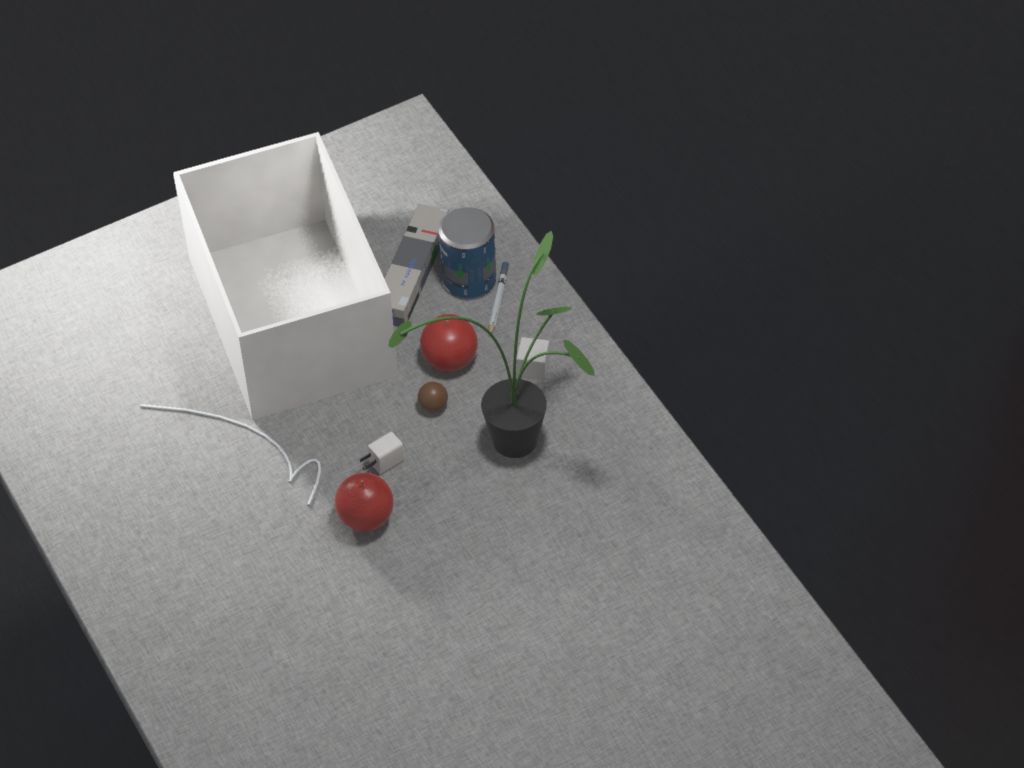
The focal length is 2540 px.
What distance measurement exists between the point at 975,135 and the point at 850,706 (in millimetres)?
1815

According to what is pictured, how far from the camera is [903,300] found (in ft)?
14.258

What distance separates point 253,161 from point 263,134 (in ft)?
4.108

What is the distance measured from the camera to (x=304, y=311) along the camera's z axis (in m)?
3.417

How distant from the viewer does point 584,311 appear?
11.191ft

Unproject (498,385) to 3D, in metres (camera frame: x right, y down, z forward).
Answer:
(-0.017, 0.002, 3.241)

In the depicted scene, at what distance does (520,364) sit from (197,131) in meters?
1.492

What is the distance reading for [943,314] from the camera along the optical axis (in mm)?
4325

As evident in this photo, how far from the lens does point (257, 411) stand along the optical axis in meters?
3.300

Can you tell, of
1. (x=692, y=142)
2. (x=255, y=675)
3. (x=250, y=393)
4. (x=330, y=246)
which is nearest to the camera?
(x=255, y=675)

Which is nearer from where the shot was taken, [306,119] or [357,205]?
[357,205]

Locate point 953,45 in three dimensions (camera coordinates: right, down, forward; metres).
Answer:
(0.820, -0.628, 4.723)

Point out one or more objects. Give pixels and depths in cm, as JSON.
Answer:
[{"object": "pencil", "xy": [498, 296], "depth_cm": 341.9}, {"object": "ball", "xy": [432, 396], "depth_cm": 328.1}]

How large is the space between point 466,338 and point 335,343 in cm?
17.6

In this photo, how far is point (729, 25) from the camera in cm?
476.8

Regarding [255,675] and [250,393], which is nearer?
[255,675]

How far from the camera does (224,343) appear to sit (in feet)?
11.043

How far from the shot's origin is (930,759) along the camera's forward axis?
2.980 meters
